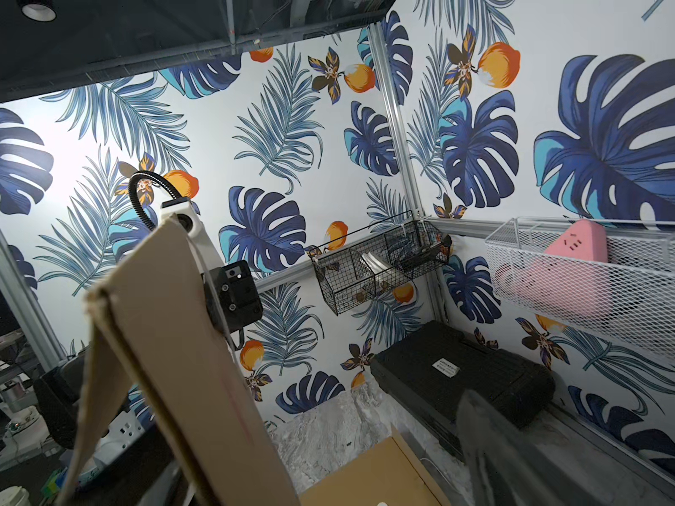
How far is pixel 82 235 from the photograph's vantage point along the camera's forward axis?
65.9 centimetres

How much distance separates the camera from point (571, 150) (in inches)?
18.01

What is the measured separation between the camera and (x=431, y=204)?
2.809 ft

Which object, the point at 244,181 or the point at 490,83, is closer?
the point at 490,83

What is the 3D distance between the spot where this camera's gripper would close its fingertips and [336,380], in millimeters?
907

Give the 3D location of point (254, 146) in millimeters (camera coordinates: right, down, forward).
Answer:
(-225, -268, 754)

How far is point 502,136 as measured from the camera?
1.831ft

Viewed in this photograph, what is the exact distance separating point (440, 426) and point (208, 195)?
749mm

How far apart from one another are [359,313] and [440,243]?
331mm

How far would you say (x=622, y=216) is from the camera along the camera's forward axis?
430 millimetres

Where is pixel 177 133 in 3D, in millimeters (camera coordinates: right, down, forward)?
(-399, -277, 694)

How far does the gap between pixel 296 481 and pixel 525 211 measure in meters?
0.747

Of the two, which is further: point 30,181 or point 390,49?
point 390,49

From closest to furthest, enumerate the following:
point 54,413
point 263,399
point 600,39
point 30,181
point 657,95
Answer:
1. point 657,95
2. point 600,39
3. point 54,413
4. point 30,181
5. point 263,399

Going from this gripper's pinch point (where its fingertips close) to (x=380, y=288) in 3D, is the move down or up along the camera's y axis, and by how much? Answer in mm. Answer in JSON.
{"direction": "down", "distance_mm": 37}

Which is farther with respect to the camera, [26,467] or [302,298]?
[26,467]

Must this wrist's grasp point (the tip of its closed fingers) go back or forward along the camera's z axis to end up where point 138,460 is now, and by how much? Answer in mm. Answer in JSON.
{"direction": "back", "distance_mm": 29}

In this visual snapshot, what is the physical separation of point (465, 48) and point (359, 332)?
75.0cm

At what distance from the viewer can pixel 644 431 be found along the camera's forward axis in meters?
0.523

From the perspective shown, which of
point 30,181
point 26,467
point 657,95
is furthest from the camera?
point 26,467

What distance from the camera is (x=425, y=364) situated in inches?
30.68

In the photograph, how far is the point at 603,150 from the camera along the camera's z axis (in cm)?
41.9

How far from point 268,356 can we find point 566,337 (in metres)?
0.742

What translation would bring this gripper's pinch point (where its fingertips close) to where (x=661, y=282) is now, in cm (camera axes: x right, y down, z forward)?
(34.3, -2.0, 21.1)

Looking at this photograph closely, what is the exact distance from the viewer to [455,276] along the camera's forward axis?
2.916 feet

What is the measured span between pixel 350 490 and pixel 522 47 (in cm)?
84.6

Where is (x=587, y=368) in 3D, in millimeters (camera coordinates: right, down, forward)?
(504, 217, 584)
